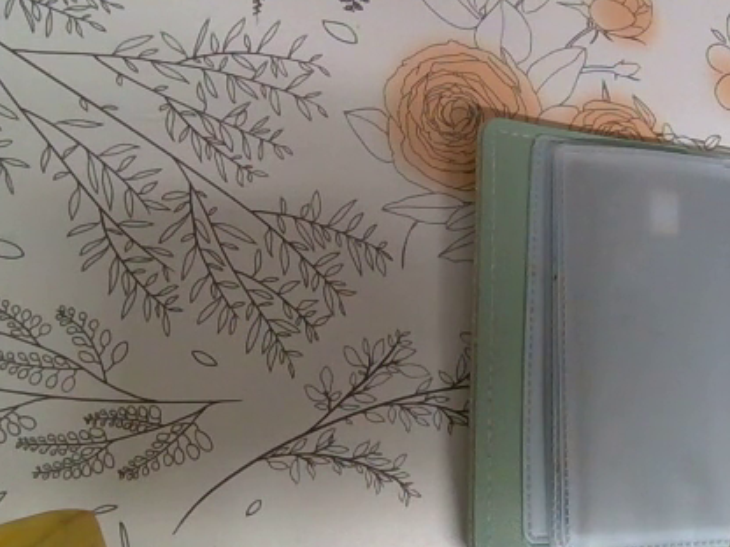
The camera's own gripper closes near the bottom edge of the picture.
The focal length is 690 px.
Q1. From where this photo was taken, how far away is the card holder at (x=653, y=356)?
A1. Depth: 16.3 cm.

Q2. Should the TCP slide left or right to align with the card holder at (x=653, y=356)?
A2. Right, no doubt.

